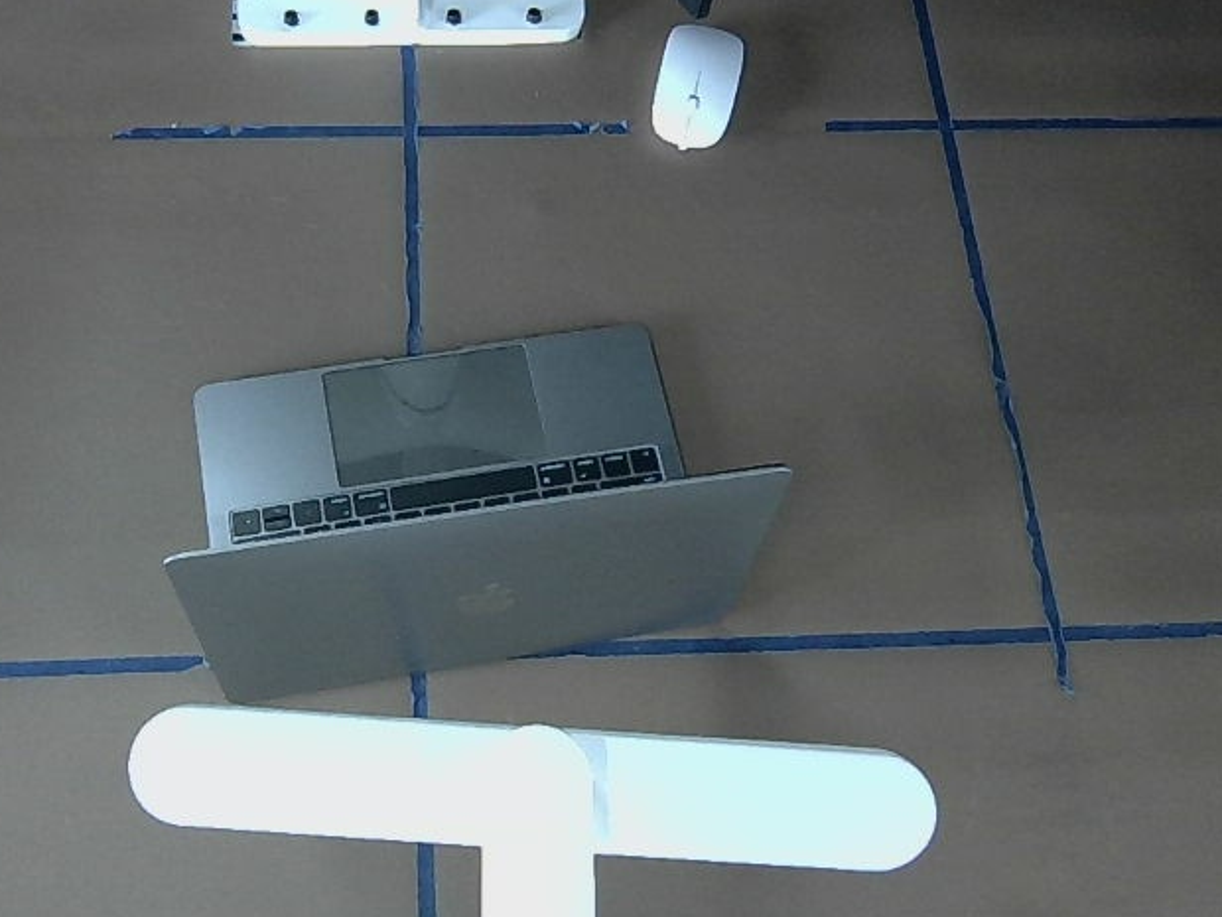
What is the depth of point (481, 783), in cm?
46.6
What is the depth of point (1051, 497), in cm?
89.4
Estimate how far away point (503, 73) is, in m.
1.02
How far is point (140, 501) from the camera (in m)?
0.87
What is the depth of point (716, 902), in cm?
78.2
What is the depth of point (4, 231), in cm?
95.0
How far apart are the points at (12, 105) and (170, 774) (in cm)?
69.8
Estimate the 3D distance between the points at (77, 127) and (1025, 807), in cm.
78.6
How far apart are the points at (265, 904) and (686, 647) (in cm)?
29.3
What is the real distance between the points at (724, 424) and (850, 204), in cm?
20.9
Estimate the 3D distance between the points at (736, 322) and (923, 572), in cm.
21.4
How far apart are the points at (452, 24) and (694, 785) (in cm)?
72.4
